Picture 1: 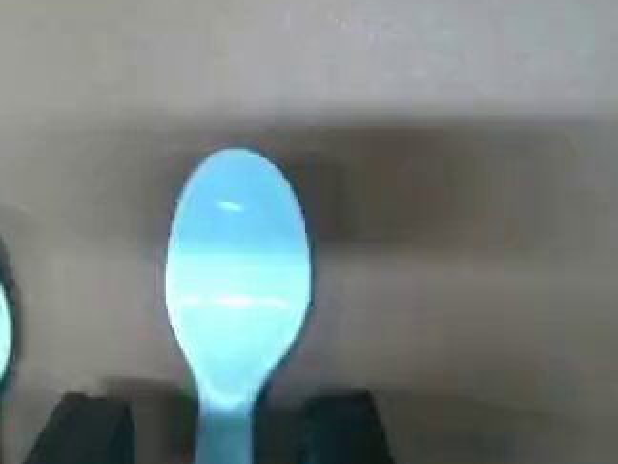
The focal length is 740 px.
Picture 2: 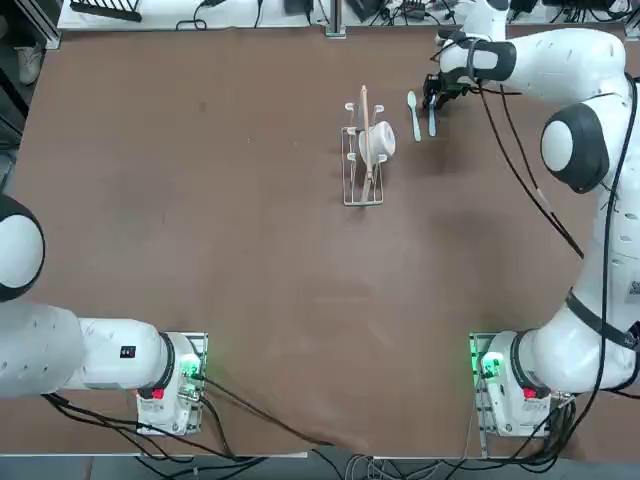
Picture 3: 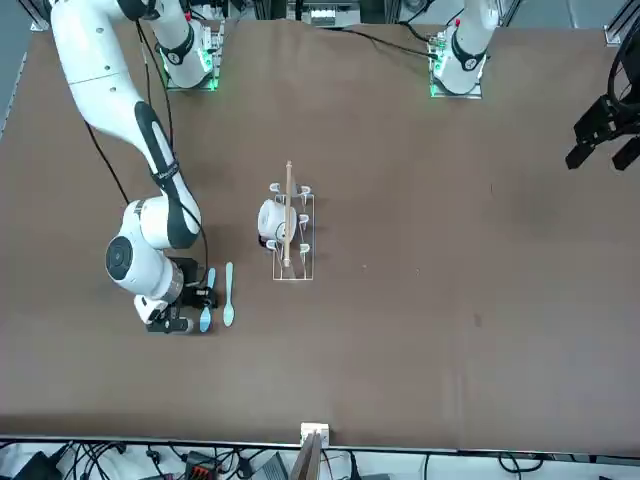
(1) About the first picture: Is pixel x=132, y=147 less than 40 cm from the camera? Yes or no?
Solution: yes
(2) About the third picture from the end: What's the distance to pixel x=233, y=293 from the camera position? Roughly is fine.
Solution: Relative to the camera, pixel x=233, y=293 sits at a depth of 16 cm.
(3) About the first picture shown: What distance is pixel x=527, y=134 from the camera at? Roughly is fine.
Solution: In camera coordinates, pixel x=527, y=134 has a depth of 16 cm.
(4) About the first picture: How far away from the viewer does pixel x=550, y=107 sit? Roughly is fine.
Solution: In camera coordinates, pixel x=550, y=107 has a depth of 16 cm.
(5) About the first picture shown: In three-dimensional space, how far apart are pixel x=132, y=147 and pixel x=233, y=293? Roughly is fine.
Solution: Measured point to point, pixel x=132, y=147 and pixel x=233, y=293 are 4 cm apart.
